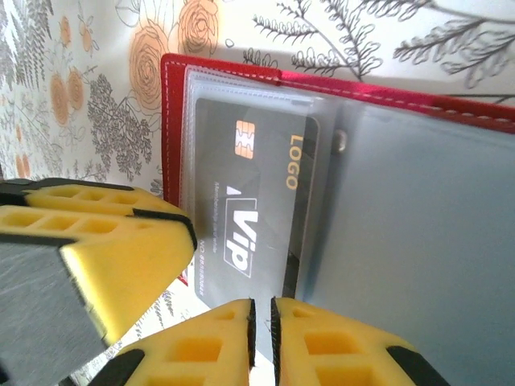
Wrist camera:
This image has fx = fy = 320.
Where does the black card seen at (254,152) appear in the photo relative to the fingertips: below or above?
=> Above.
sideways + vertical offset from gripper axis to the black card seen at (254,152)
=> Left by 0.3 cm / up by 4.2 cm.
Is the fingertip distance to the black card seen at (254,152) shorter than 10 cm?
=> Yes.
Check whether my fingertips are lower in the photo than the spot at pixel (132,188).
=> Yes.
